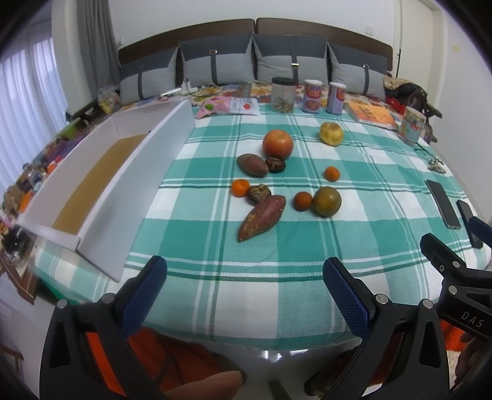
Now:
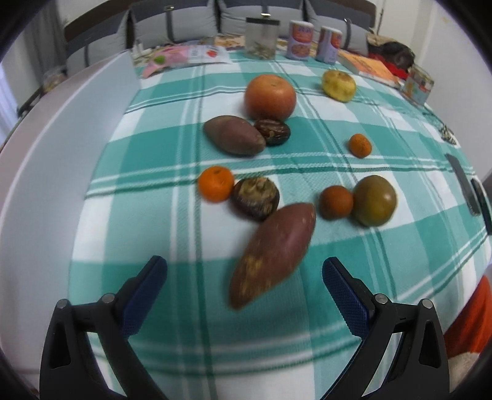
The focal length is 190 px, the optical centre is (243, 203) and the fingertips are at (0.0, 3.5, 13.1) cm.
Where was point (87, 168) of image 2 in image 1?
[161, 172]
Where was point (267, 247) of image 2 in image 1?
[258, 209]
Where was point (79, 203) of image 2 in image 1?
[155, 189]
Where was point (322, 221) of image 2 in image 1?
[294, 211]
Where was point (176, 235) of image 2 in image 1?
[216, 209]
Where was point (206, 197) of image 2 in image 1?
[234, 193]
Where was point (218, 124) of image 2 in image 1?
[245, 158]
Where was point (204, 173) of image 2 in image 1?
[234, 181]
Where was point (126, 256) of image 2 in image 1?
[184, 216]
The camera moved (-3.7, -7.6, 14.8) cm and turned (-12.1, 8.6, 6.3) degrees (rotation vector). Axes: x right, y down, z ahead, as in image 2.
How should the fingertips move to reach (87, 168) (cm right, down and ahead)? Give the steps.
Match in image 1: (161, 172)
Lens distortion: too large to triangulate
Estimated depth: about 17.8 cm
Right of the camera: about -19.7 cm
Down from the camera: about -4.4 cm
Offset = (right, down, depth) - fingertips = (-19.7, -4.4, 17.8) - (0.0, 3.5, 13.1) = (-19.7, -7.9, 4.7) cm
If I closed now, would that point be between the fingertips? no
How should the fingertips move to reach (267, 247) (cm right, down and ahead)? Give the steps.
Match in image 1: (258, 209)
Lens distortion: small
Without the rotation = (258, 209) rotated by (12.1, -8.6, -6.3) degrees = (228, 168)
Shift in y = 168 - 247 = -79 px
Pixels from centre = 168 - 203 = -35 px
Depth = (focal length * move down - pixels from centre * move ahead) / shift = (190 * (-7.6) - (-35) * 14.8) / (-79) = (-1444 - (-518)) / (-79) = -926 / (-79) = 11.7 cm
Right of the camera: about 1.6 cm
Down from the camera: about 2.8 cm
Offset = (right, down, depth) - fingertips = (1.6, 2.8, 11.7) - (0.0, 3.5, 13.1) = (1.6, -0.7, -1.4) cm
If I closed now, would that point be between the fingertips? maybe
